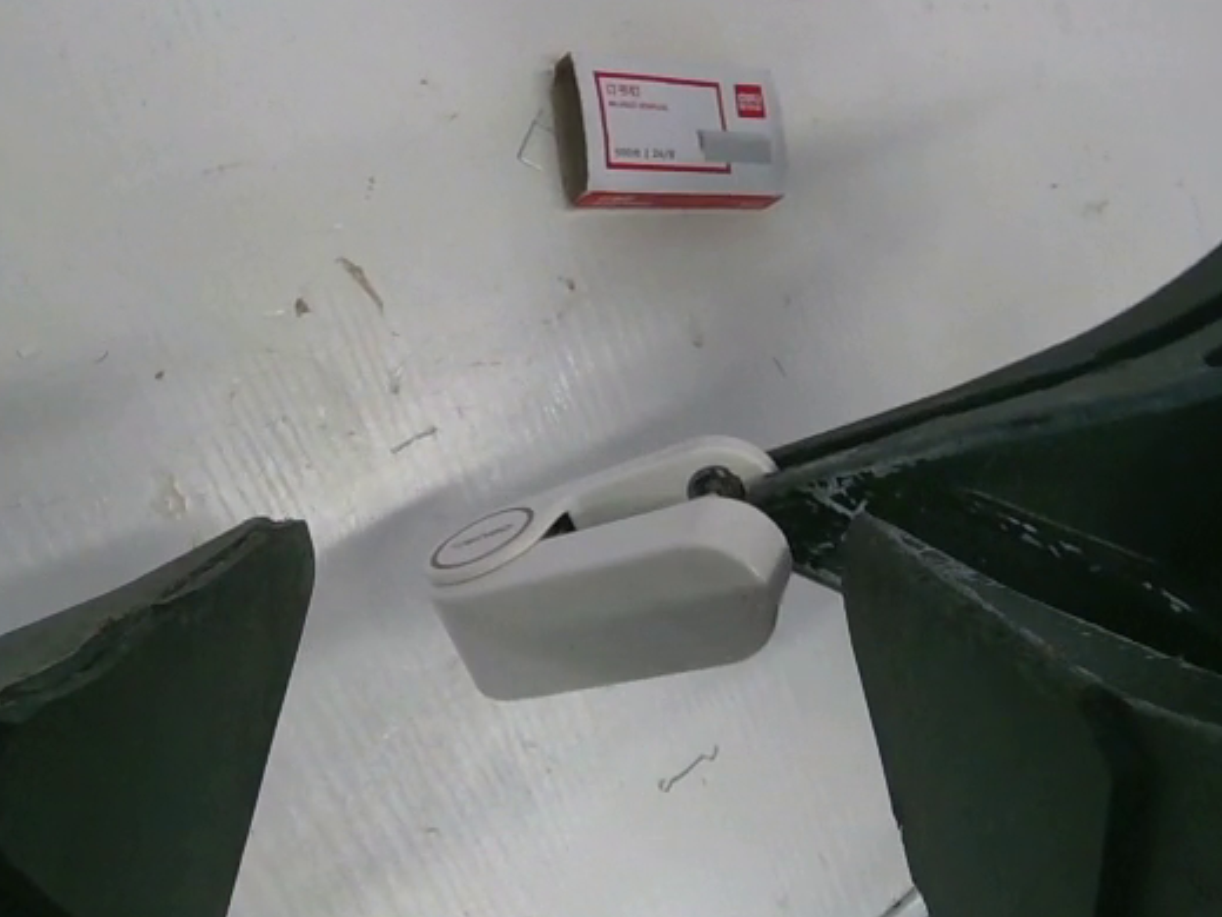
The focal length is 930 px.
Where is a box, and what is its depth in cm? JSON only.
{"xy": [654, 132], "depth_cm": 25.1}
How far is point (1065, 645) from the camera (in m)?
0.091
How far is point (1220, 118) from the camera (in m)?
0.401
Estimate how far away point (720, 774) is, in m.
0.260
